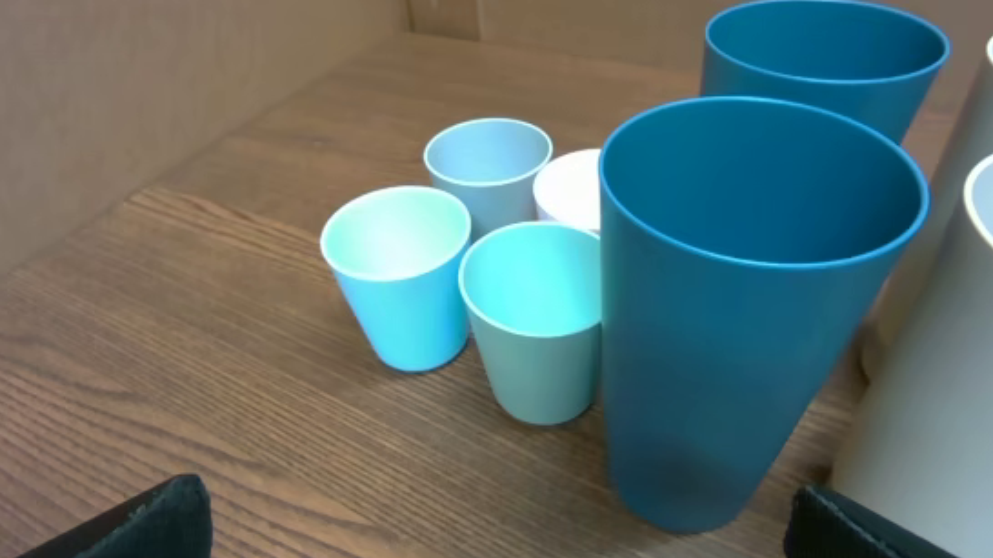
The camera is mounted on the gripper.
Compared with the light blue cup at 395,239, the dark blue cup at 766,200 is, in distance from the camera, closer.
The dark blue cup at 766,200 is placed, relative to the pale blue cup at 488,155, to the right in this shot.
the pale blue cup at 488,155 is the destination; in depth from the camera, the dark blue cup at 766,200 goes farther
With respect to the light blue cup at 395,239, the fingertips show up on the right side of the frame.
In image terms, the vertical direction the pale blue cup at 488,155 must move to reach the light blue cup at 395,239 is down.
